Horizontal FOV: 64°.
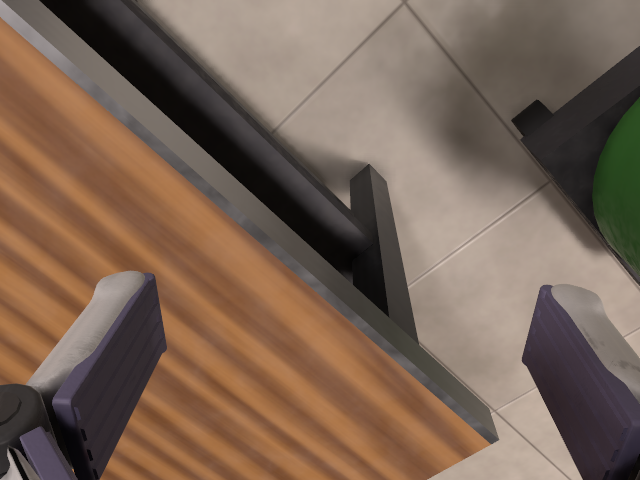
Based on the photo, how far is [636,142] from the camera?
92.6 centimetres

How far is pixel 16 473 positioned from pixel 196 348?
50.4 cm

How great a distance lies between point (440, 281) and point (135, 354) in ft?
4.779

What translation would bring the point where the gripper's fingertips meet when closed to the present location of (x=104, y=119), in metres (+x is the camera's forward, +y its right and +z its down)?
(0.313, -0.195, -0.126)

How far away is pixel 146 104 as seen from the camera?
479 millimetres

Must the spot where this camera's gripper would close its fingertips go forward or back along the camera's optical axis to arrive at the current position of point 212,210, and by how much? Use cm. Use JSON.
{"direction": "forward", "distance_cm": 35.1}

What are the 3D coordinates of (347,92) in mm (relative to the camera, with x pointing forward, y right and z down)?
(1264, 68, -365)

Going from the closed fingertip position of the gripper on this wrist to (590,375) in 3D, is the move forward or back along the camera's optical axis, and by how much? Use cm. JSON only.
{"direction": "back", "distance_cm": 3.3}

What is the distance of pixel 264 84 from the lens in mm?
1262

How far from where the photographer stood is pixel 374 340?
553 mm

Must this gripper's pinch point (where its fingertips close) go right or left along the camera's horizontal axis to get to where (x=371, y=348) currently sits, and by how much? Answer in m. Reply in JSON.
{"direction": "right", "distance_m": 0.050}

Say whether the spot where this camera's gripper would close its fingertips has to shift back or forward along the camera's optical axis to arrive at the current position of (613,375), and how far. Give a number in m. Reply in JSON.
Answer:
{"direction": "back", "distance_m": 0.036}

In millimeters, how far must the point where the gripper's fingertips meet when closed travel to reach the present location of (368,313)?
434

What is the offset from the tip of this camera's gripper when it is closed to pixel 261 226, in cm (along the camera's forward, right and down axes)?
(36.4, -6.3, -3.3)

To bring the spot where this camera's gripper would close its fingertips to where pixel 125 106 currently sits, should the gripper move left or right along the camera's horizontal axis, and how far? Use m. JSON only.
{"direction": "left", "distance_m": 0.177}

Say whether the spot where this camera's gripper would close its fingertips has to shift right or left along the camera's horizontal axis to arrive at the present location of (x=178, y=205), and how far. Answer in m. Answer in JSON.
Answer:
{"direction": "left", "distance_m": 0.141}

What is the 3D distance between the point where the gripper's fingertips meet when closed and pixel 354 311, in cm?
40.7

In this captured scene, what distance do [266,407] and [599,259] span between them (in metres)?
1.220

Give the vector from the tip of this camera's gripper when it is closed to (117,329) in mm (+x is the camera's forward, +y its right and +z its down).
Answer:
(-25, -50, -1)

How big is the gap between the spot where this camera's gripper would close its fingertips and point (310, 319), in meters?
0.414
